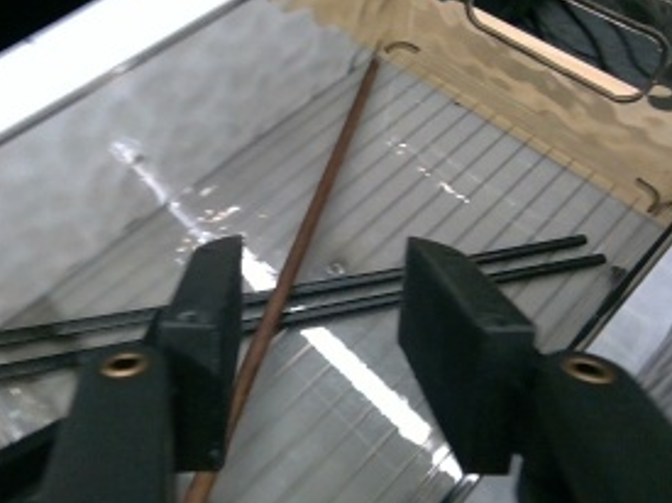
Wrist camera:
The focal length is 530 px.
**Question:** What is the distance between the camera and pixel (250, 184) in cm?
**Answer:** About 23.3 centimetres

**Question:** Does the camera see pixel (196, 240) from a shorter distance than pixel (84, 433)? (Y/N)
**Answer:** N

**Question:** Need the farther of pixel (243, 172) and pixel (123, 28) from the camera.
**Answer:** Pixel (123, 28)

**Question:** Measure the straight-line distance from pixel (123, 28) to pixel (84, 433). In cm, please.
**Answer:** About 28.9 centimetres

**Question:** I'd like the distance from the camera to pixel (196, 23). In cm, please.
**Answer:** About 18.2 centimetres

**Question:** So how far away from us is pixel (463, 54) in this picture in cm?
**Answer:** About 26.6 centimetres

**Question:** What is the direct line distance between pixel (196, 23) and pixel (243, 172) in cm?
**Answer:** About 7.1 centimetres

